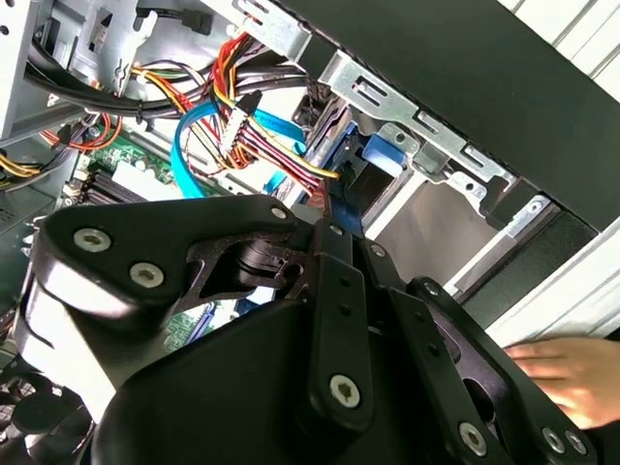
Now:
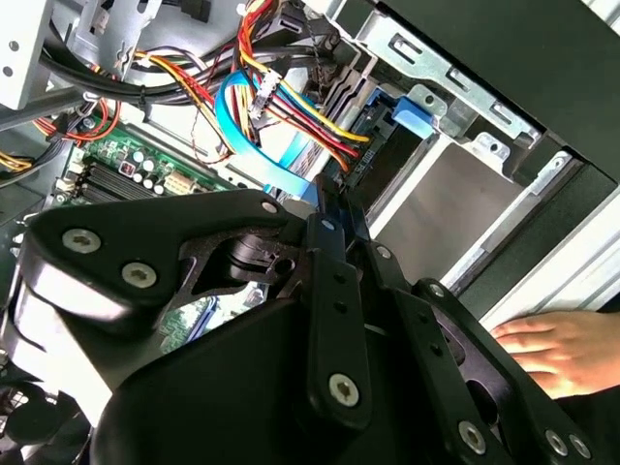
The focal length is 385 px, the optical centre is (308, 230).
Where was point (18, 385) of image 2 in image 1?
[28, 376]
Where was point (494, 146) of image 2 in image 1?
[470, 186]
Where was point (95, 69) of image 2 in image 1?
[95, 84]
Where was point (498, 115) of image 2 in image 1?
[469, 158]
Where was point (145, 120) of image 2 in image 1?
[148, 129]
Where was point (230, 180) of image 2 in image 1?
[230, 189]
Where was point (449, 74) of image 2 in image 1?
[417, 116]
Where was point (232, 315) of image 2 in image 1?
[231, 318]
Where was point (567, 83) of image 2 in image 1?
[540, 130]
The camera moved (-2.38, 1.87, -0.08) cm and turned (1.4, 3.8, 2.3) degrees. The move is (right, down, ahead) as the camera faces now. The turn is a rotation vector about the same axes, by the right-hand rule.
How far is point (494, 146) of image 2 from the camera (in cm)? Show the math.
In image 1: (470, 186)
Lens distortion: small
With the camera's turn undone = (470, 186) rotated by (-1.4, -3.8, -2.3) degrees = (439, 191)
Parallax in x = 439 - 494 = -55 px
Pixels from centre = 439 - 308 = 131 px
Depth = (focal length × move right - pixels from centre × move ahead) / parallax = (385 × (-2.38) - 131 × (-0.08)) / (-55) = (-916.3 - (-10.48)) / (-55) = -905.82 / (-55) = 16.5 cm
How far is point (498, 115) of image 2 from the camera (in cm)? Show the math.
In image 1: (469, 158)
Lens distortion: small
With the camera's turn undone = (469, 158) rotated by (-1.4, -3.8, -2.3) degrees = (436, 164)
Parallax in x = 436 - 498 = -62 px
Pixels from centre = 436 - 308 = 128 px
Depth = (focal length × move right - pixels from centre × move ahead) / parallax = (385 × (-2.38) - 128 × (-0.08)) / (-62) = (-916.3 - (-10.24)) / (-62) = -906.06 / (-62) = 14.6 cm
